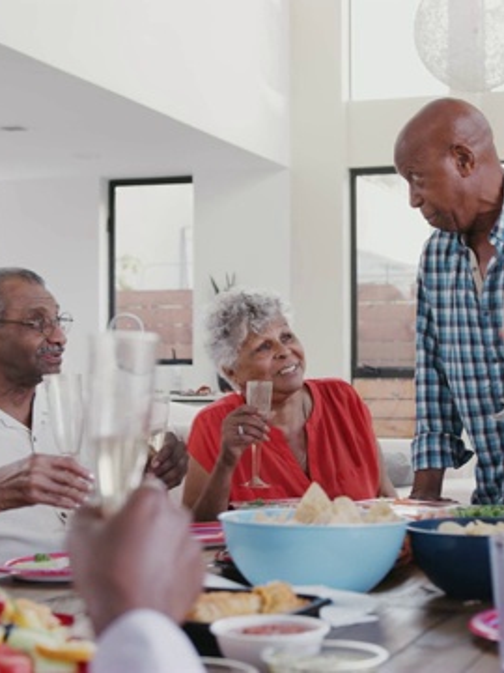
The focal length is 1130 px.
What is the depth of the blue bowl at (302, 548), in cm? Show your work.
Edges: (225, 542), (400, 554)
Actual span ≈ 26.5 cm
Apparent span = √((400 - 225)² + (554 - 542)²) = 175 px
Distance = focal length · actual span / apparent span = 1130 · 26.5 / 175 = 171.1 cm
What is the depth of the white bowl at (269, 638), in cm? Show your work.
Edges: (211, 632), (328, 632)
Actual span ≈ 13.5 cm
Apparent span = 328 - 211 = 117 px
Distance = focal length · actual span / apparent span = 1130 · 13.5 / 117 = 130.4 cm
